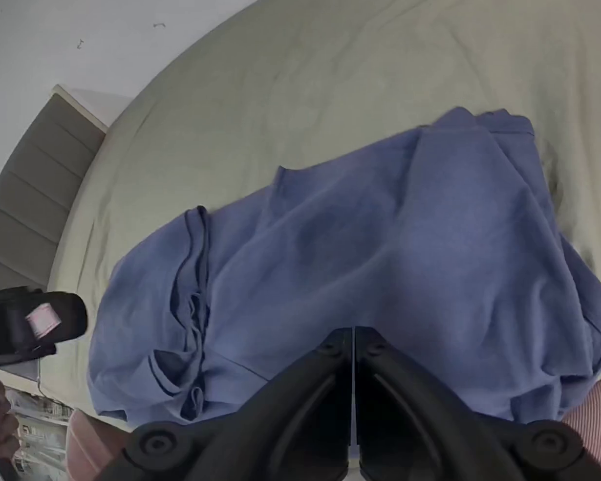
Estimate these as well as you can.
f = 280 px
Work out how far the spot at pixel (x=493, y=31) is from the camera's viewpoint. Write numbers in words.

Eighteen centimetres

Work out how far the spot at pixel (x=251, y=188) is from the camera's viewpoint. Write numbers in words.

Twenty-six centimetres

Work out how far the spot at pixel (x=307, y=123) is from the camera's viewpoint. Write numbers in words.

Twenty-six centimetres

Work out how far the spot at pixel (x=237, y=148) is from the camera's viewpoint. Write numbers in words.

Thirty centimetres

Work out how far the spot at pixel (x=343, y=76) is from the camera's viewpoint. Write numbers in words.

Twenty-six centimetres

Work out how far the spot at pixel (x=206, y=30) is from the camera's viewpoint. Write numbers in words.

Eighty-four centimetres

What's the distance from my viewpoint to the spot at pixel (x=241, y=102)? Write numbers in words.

Thirty-five centimetres

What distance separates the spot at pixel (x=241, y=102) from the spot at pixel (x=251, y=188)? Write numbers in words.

Seventeen centimetres

